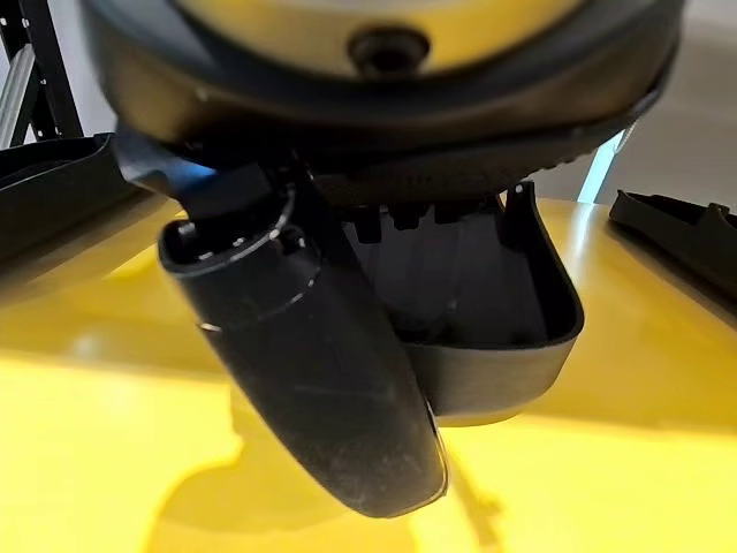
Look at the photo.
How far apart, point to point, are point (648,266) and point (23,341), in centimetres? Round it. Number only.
39
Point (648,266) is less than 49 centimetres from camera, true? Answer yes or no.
yes
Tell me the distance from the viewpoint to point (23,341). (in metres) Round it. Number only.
0.15
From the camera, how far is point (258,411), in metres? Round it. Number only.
0.06
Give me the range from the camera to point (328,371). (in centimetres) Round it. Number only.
6
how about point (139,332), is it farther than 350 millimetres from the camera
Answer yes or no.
no
